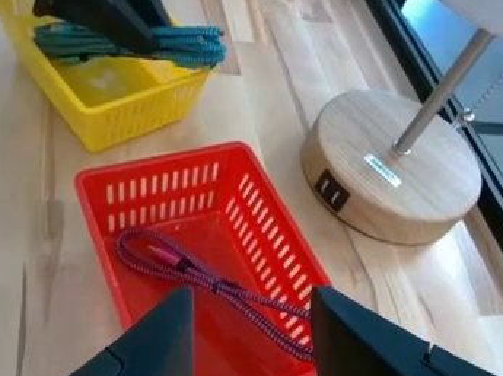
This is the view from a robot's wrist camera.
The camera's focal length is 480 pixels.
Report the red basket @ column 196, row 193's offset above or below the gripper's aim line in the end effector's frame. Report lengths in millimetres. Shift 31 millimetres down.
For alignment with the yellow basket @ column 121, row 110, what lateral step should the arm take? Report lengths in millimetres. Close to 78 millimetres left.
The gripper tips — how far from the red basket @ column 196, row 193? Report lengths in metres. 0.212 metres away.
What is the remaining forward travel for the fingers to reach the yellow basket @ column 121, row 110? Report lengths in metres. Approx. 0.242 metres.
